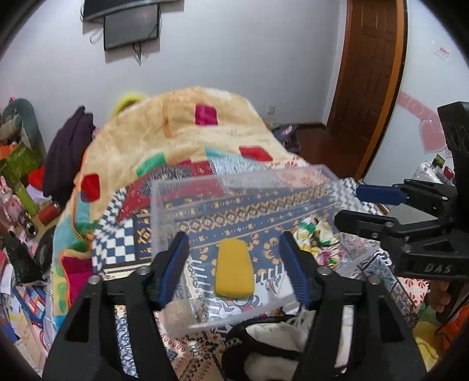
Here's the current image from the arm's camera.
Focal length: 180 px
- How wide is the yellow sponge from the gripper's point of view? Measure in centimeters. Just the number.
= 3.7
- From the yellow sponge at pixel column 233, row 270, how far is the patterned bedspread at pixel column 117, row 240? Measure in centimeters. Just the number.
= 16.9
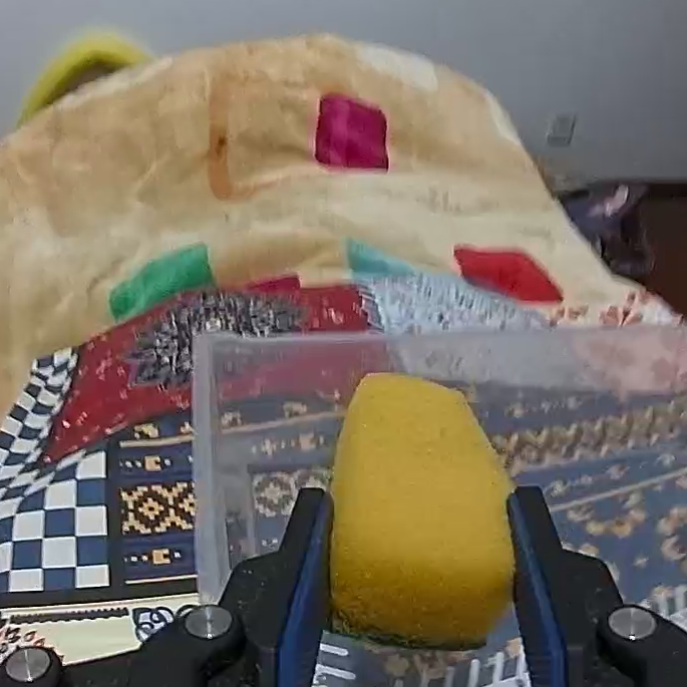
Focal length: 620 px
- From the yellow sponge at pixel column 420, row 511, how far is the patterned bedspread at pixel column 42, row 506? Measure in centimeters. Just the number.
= 20.3
